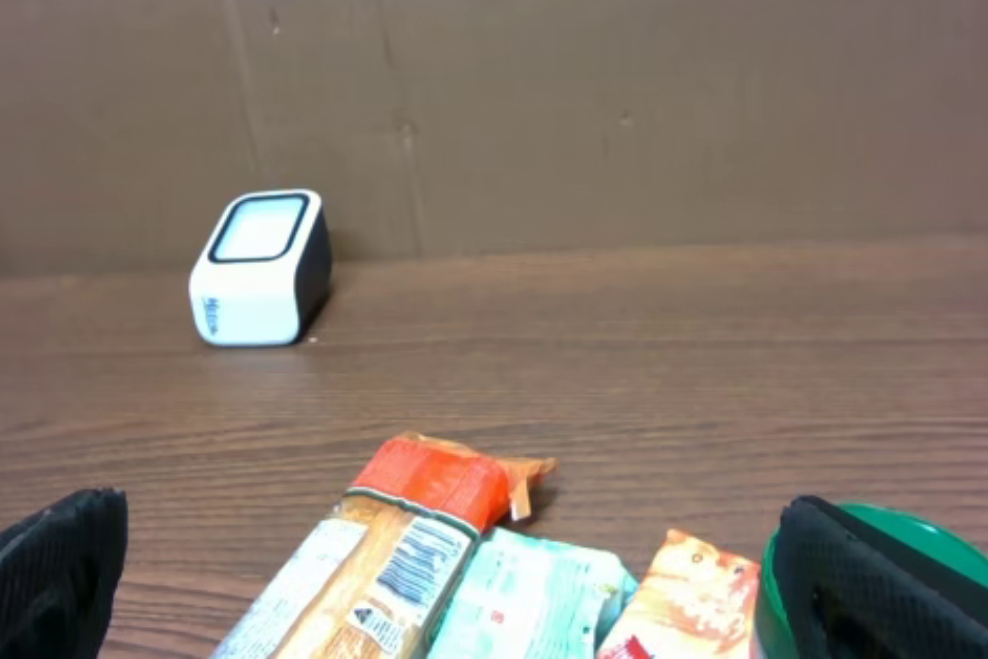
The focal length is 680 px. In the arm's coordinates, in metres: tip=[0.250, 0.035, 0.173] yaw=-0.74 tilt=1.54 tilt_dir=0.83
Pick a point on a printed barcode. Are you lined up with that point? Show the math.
Printed barcode: at (433, 544)
Spot straight below the gripper: below the picture
Error right in the picture ≈ -0.028 m
Error up in the picture ≈ 0.141 m
Picture right, in the arm's axes = (cos(yaw), sin(yaw)) = (cos(-0.74), sin(-0.74)) = (0.738, -0.674)
Picture up, in the arm's axes = (-sin(yaw), cos(yaw)) = (0.674, 0.738)
Move = error right · picture right + error up · picture up = -0.028 · (0.738, -0.674) + 0.141 · (0.674, 0.738) = (0.074, 0.123) m
Target = tip + move = (0.250, 0.035) + (0.074, 0.123) = (0.324, 0.158) m
Length of the move = √(0.074² + 0.123²) = 0.144 m
Lined up (within 0.02 m)? 0.144 ≥ 0.02, so no
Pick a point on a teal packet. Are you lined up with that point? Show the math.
Teal packet: at (546, 592)
Spot straight below the gripper: below the picture
Error right in the picture ≈ 0.017 m
Error up in the picture ≈ 0.120 m
Picture right, in the arm's axes = (cos(yaw), sin(yaw)) = (cos(-0.74), sin(-0.74)) = (0.738, -0.674)
Picture up, in the arm's axes = (-sin(yaw), cos(yaw)) = (0.674, 0.738)
Move = error right · picture right + error up · picture up = 0.017 · (0.738, -0.674) + 0.120 · (0.674, 0.738) = (0.093, 0.077) m
Target = tip + move = (0.250, 0.035) + (0.093, 0.077) = (0.343, 0.112) m
Length of the move = √(0.093² + 0.077²) = 0.121 m
Lined up (within 0.02 m)? 0.121 ≥ 0.02, so no
